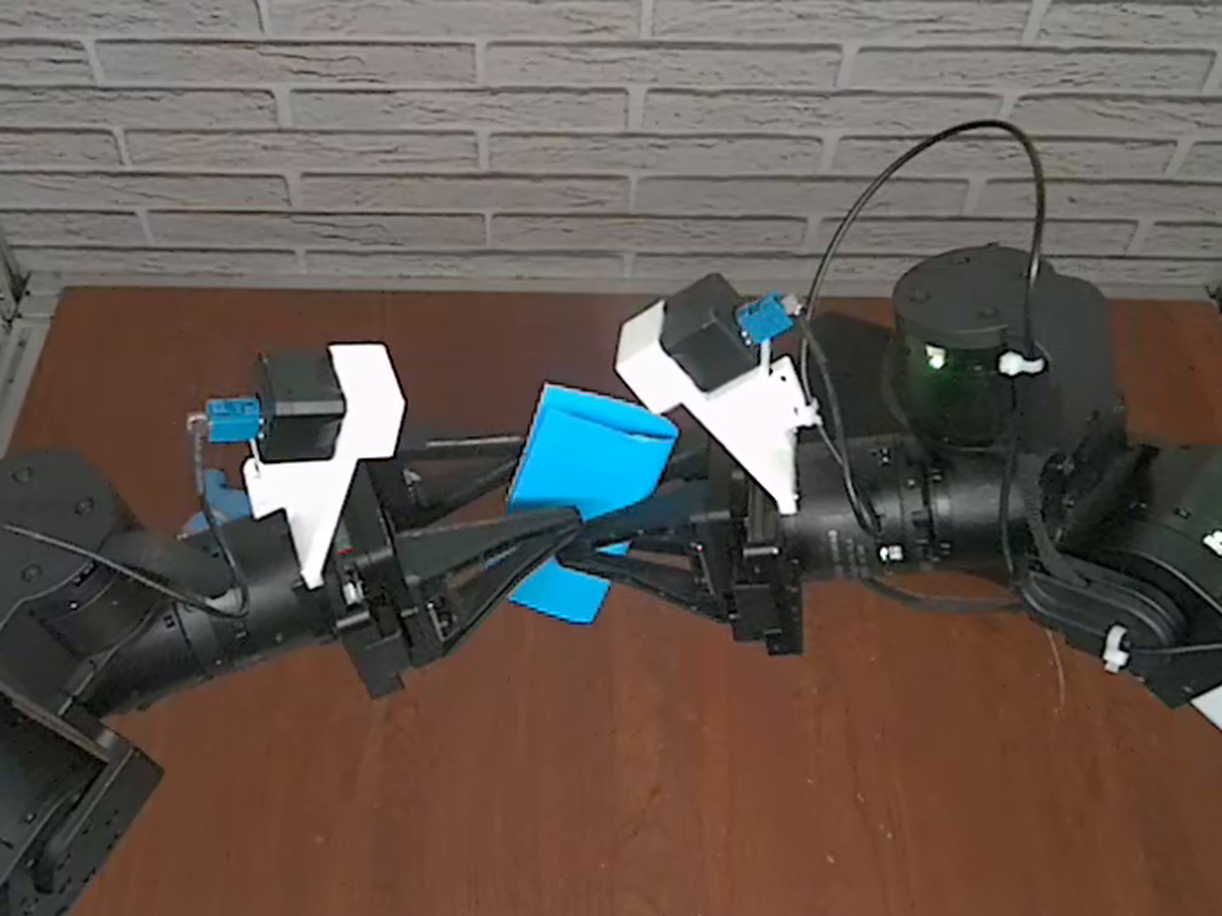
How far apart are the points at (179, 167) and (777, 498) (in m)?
0.819
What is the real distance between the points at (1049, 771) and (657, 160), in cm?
59.7
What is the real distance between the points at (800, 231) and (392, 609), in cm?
82.9
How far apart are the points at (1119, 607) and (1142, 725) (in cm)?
59.6
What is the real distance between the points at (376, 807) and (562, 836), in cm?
13.3
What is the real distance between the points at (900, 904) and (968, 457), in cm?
51.9
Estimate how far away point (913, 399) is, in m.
0.476
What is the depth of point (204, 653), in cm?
49.1
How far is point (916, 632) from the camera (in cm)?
100.3
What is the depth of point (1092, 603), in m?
0.441
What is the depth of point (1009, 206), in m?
1.187
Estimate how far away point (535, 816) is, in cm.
90.9
